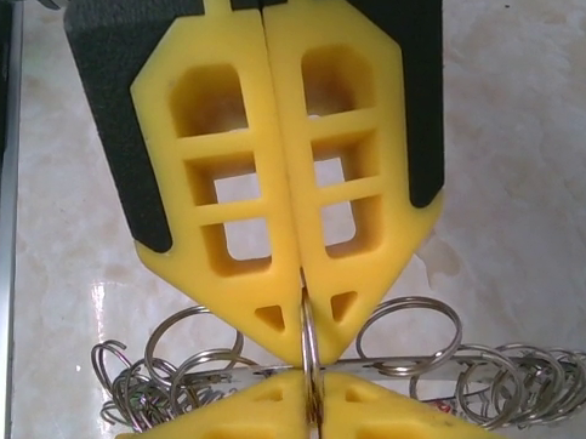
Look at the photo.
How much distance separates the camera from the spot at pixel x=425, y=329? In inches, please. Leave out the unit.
11.7

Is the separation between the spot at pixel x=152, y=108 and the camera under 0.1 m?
Yes

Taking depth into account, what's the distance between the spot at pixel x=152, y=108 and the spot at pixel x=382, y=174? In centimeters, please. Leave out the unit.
3.8

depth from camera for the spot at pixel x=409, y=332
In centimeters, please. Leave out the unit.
29.6

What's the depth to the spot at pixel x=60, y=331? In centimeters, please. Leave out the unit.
30.7

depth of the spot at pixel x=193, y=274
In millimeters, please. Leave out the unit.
82

